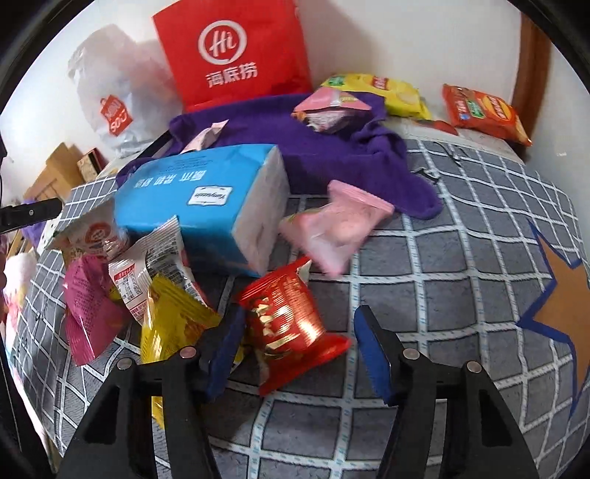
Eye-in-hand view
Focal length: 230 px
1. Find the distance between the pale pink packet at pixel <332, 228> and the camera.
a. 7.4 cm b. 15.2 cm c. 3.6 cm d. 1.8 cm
b.
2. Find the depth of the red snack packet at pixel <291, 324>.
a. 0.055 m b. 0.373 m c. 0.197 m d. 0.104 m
d.
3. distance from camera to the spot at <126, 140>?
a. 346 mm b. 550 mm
a.
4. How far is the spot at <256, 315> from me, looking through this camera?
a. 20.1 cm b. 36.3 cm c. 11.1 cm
c.
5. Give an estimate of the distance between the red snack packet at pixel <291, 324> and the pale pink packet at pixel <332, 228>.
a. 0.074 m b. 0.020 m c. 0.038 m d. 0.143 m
a.
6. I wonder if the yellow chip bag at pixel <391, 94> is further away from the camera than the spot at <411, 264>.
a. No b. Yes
b.
